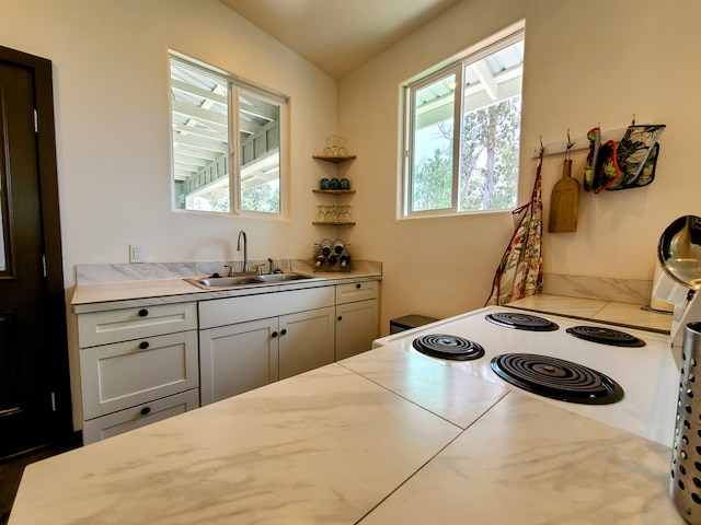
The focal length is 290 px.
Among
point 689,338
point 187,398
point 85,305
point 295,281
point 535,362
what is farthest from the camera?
point 295,281

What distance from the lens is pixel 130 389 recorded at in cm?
141

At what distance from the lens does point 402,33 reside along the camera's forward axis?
2.37 metres

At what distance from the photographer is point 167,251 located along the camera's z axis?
2.04 metres

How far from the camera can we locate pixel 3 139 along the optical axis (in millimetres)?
1474

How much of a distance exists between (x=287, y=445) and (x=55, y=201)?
2.04 metres

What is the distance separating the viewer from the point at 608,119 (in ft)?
4.84

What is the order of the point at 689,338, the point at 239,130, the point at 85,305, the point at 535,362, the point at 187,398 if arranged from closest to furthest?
the point at 689,338 → the point at 535,362 → the point at 85,305 → the point at 187,398 → the point at 239,130

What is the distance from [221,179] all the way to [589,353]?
8.24ft

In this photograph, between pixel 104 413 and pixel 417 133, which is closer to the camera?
pixel 104 413

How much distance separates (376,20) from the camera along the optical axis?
2.23 metres

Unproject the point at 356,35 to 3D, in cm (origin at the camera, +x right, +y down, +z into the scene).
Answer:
(5, -189, 240)

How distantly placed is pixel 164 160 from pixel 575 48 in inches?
102

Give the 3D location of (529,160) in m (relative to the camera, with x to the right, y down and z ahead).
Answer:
(1.10, -0.63, 1.77)

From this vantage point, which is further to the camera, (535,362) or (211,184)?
(211,184)

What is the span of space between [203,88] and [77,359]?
2.08 metres

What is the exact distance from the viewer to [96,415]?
133cm

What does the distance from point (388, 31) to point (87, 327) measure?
9.27 feet

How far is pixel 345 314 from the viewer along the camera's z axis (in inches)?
95.7

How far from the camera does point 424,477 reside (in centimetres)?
38

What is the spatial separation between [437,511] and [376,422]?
173mm

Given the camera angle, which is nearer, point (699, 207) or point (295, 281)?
point (699, 207)

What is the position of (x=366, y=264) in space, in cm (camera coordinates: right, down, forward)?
(16, 2, 284)
